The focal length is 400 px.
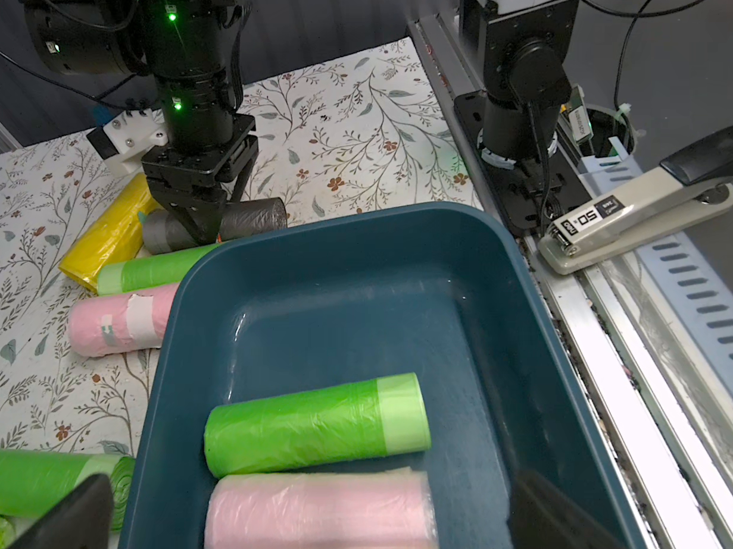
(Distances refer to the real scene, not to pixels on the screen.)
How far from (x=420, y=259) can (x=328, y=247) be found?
7.6 cm

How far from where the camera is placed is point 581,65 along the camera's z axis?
488 mm

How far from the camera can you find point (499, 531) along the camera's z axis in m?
0.253

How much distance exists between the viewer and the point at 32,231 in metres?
0.466

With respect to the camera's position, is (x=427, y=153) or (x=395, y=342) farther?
(x=427, y=153)

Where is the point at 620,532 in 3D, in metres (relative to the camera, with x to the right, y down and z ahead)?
(0.106, 0.103, 0.192)

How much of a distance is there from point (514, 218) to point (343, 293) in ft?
0.528

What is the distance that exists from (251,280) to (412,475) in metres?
0.188

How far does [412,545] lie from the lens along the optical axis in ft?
0.686

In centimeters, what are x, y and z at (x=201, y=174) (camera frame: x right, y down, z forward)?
(-13.1, -7.4, 29.8)

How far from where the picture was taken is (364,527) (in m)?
0.212

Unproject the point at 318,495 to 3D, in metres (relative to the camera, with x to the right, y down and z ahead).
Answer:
(-0.028, 0.115, 0.224)

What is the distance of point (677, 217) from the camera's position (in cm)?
34.7

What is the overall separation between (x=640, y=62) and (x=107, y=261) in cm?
59.6

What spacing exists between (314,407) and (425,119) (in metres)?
0.346

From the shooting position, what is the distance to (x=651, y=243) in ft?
1.148

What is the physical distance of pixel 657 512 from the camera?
25.8 cm

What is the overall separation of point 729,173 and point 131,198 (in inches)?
20.24

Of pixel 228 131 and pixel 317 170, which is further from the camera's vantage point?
pixel 317 170

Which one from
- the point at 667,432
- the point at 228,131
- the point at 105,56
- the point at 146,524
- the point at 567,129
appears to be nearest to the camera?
the point at 146,524

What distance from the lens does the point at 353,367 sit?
31.6 centimetres

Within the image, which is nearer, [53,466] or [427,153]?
[53,466]

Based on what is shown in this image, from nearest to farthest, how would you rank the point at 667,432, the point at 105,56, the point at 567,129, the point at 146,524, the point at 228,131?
1. the point at 146,524
2. the point at 105,56
3. the point at 667,432
4. the point at 228,131
5. the point at 567,129
